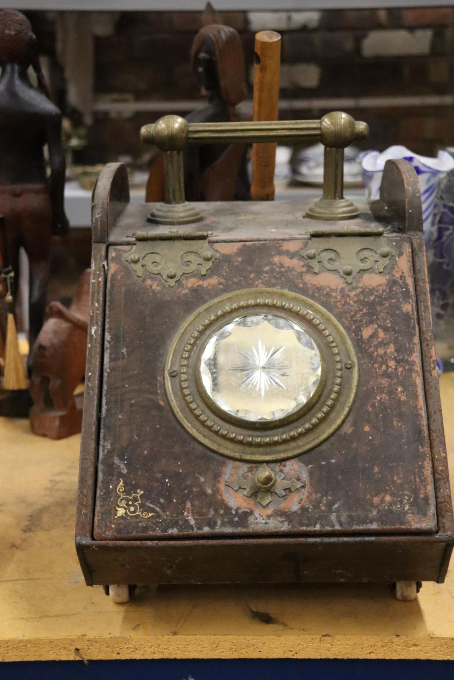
Prompt: The brass carrying handle at (252, 133) — depth? Use centimetres.
Response: 104.6 centimetres.

Prompt: Using depth, how far is the star-cut glass at (260, 366) from the brass carrying handle at (252, 133)? Use centimetres.
Response: 24.8 centimetres.

Prompt: Not the pixel distance, the real one: how far is the carved wooden figure at (220, 107) from the brass ring surround at (257, 432)? Use centimetres.
Response: 53.2 centimetres.

Prompt: Tell me which of the star-cut glass and the carved wooden figure at (220, 107) sits nearer to the lens.
Response: The star-cut glass.

Prompt: Tell me which of the surface at (340, 79) and the brass ring surround is more distant from the lens.
Response: The surface at (340, 79).

Prompt: Tell me the distance between the surface at (234, 74) and the surface at (340, 79). Use centimetres.
Response: 52.5 centimetres.

Prompt: Does the surface at (140, 299) appear closer to the camera than the surface at (234, 74) in this picture? Write 1 for yes and 0 for no.
Response: 1

Prompt: What distance separates the surface at (160, 560) from the camera? Use centimetres.
Response: 89.9 centimetres.

